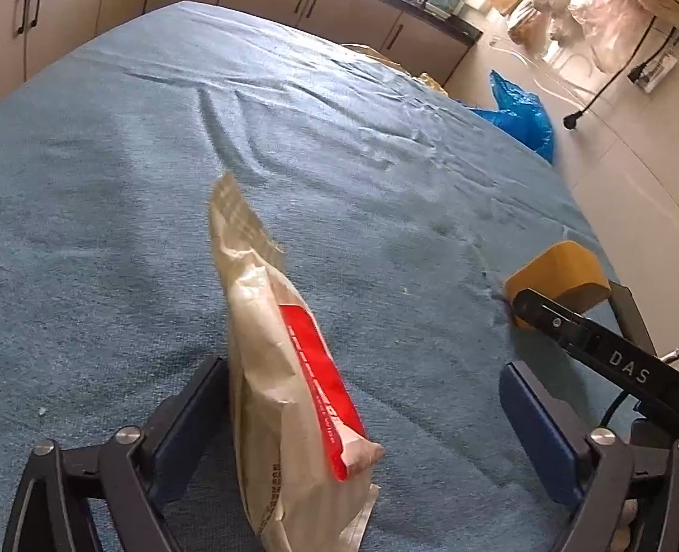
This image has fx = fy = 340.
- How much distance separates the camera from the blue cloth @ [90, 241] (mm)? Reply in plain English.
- Looks like 120mm.
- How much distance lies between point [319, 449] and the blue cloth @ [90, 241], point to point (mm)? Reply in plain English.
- Approximately 124mm.
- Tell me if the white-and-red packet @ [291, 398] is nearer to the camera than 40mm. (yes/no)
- No
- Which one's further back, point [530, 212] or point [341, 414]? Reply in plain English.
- Point [530, 212].
